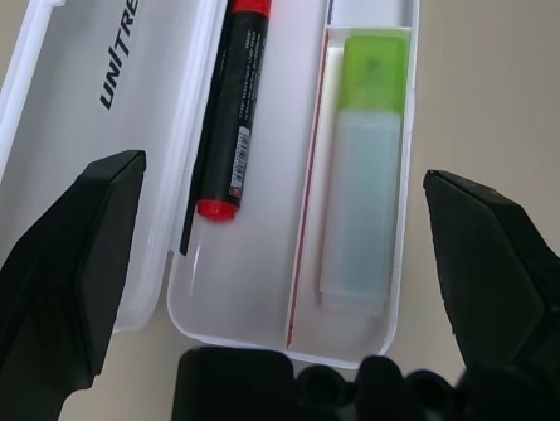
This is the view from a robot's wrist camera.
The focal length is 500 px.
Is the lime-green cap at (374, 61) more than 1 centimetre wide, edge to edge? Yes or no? yes
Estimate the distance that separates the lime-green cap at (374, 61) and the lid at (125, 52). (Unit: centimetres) 10.1
